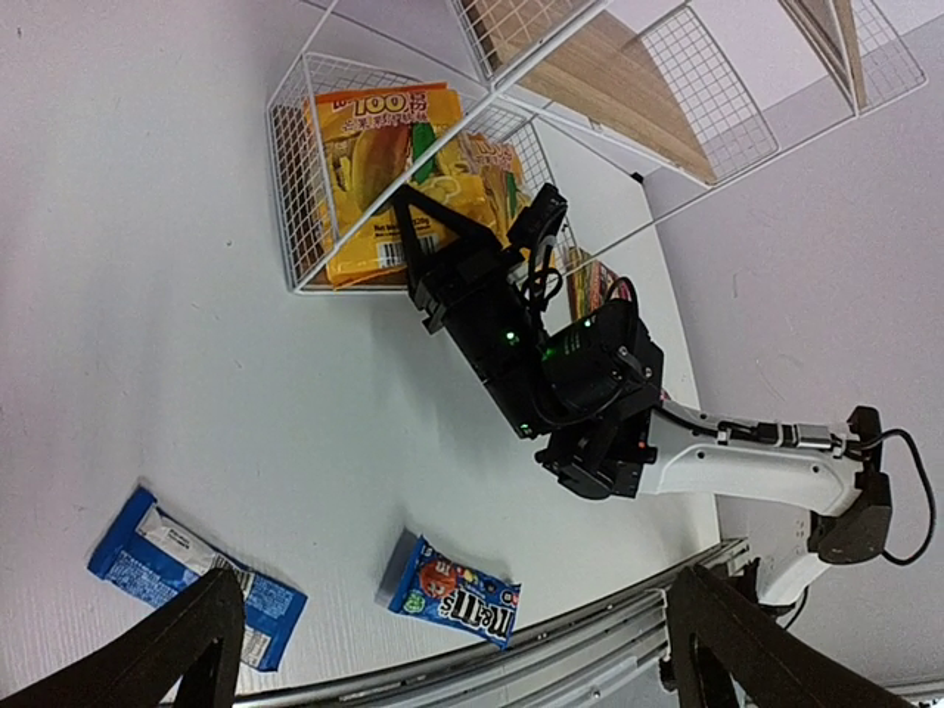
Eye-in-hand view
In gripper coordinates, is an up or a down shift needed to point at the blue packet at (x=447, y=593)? down
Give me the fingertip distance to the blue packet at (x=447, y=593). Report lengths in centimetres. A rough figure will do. 30
